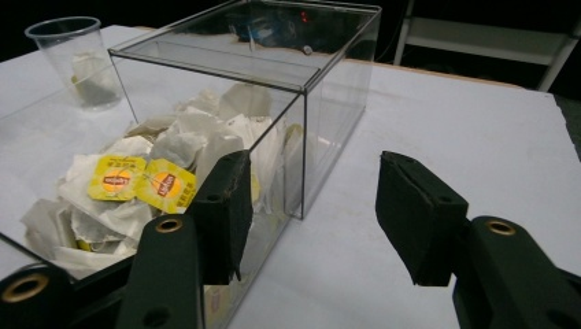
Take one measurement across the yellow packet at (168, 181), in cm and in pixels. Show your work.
True size ≈ 2.7 cm
Edge pixels: (156, 207), (177, 165)
Size in the image = √((177 − 156)² + (207 − 165)²) = 47 px
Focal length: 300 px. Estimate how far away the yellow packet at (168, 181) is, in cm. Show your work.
Depth = focal length × true size / size in the image = 300 × 2.7 / 47 = 17.2 cm
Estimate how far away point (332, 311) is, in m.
0.180
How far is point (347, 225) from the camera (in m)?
0.228
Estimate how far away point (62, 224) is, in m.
0.166
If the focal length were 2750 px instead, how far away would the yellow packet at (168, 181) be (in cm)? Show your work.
Depth = focal length × true size / size in the image = 2750 × 2.7 / 47 = 158.0 cm
